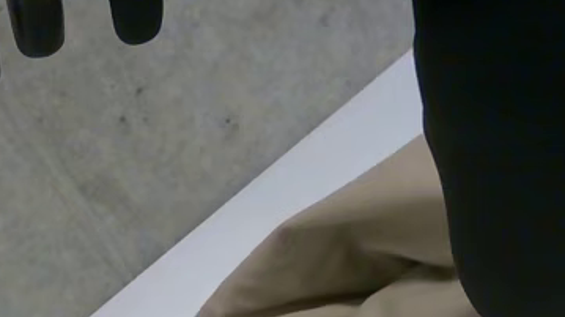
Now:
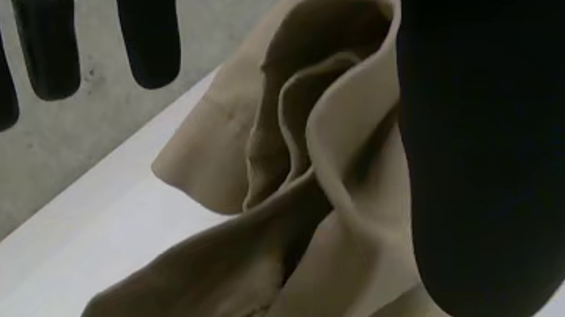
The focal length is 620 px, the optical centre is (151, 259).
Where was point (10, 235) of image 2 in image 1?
[158, 261]
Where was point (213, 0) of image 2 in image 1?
[333, 52]
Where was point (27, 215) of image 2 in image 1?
[171, 243]
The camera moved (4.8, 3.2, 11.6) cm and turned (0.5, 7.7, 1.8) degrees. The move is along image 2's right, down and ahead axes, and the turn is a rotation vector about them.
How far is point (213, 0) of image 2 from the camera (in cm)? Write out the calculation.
In image 1: (333, 52)
Lens distortion: small
With the camera's turn undone = (333, 52) rotated by (-0.5, -7.7, -1.8) degrees = (239, 60)
Disparity in y = 60 − 0 = 60 px
Pixels from centre = 60 − 259 = -199 px
Depth = (focal length × move down − pixels from centre × move ahead) ÷ disparity = (620 × 3.2 − (-199) × 11.6) ÷ 60 = (1984 − (-2308.4)) ÷ 60 = 4292.4 ÷ 60 = 71.5 cm
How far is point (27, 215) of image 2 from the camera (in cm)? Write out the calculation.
In image 1: (171, 243)
Lens distortion: small
With the camera's turn undone = (171, 243) rotated by (-0.5, -7.7, -1.8) degrees = (87, 249)
Disparity in x = 87 − 27 = 60 px
Pixels from centre = 87 − 151 = -64 px
Depth = (focal length × move right − pixels from centre × move ahead) ÷ disparity = (620 × 4.8 − (-64) × 11.6) ÷ 60 = (2976 − (-742.4)) ÷ 60 = 3718.4 ÷ 60 = 62.0 cm
